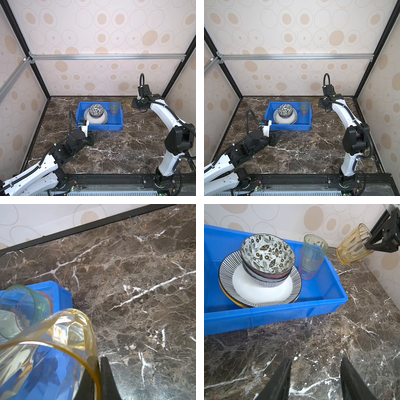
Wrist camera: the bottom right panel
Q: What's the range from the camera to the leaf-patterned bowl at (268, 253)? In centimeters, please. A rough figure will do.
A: 30 cm from the camera.
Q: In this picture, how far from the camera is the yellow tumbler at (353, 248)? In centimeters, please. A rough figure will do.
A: I'd estimate 33 cm.
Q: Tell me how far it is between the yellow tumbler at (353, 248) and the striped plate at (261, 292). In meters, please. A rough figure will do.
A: I get 0.30 m.
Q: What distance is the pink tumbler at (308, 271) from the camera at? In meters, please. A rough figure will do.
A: Somewhere near 0.40 m.
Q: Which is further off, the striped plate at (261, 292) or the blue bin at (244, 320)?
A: The striped plate lies farther out.
